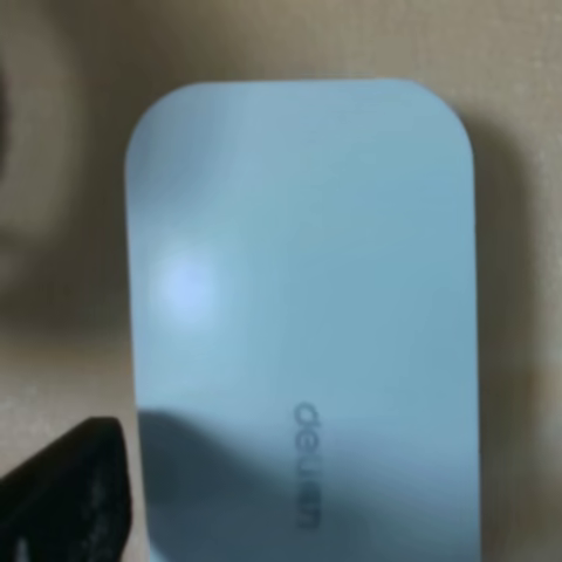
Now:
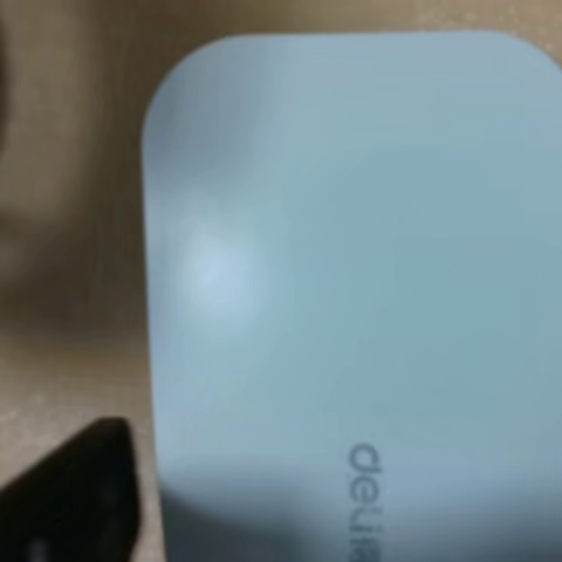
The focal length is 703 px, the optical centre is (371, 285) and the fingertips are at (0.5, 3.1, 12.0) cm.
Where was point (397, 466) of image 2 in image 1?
[332, 422]
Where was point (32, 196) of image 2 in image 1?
[27, 215]
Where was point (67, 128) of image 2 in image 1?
[58, 158]
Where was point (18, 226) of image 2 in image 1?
[15, 240]
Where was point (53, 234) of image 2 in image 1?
[46, 247]
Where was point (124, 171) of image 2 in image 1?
[108, 193]
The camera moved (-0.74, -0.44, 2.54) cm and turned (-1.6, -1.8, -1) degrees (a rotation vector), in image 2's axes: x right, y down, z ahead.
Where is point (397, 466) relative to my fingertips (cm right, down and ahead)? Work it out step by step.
In image 1: (332, 422)
Lens distortion: small
Without the rotation = (332, 422) rotated by (1.6, 1.8, 1) degrees = (352, 401)
Disparity in y = 401 - 466 = -65 px
Pixels from centre = 401 - 285 = 116 px
Depth = (focal length * move down - pixels from centre * move ahead) / disparity = (703 * (-0.44) - 116 * 2.54) / (-65) = (-309.32 - 294.64) / (-65) = -603.96 / (-65) = 9.3 cm
Right of the camera = (x - centre x) * depth / focal length = (397 - 371) * 9.3 / 703 = 0.3 cm
Down from the camera = (y - centre y) * depth / focal length = (466 - 285) * 9.3 / 703 = 2.4 cm
From the fingertips = (right, down, depth) - fingertips = (0.3, 2.4, 9.3) - (0.5, 3.1, 12.0) = (-0.2, -0.7, -2.7) cm
Would closing now pinch that exact spot? maybe
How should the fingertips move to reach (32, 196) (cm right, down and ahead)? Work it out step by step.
In image 1: (27, 215)
Lens distortion: small
Without the rotation = (27, 215) rotated by (1.6, 1.8, 1) degrees = (54, 191)
Disparity in x = 54 - 32 = 22 px
Pixels from centre = 54 - 371 = -317 px
Depth = (focal length * move right - pixels from centre * move ahead) / disparity = (703 * (-0.74) - (-317) * 2.54) / 22 = (-520.22 - (-805.18)) / 22 = 284.96 / 22 = 13.0 cm
Right of the camera = (x - centre x) * depth / focal length = (32 - 371) * 13.0 / 703 = -6.3 cm
Down from the camera = (y - centre y) * depth / focal length = (196 - 285) * 13.0 / 703 = -1.6 cm
From the fingertips = (right, down, depth) - fingertips = (-6.3, -1.6, 13.0) - (0.5, 3.1, 12.0) = (-6.8, -4.7, 1.0) cm
Would closing now pinch that exact spot? no
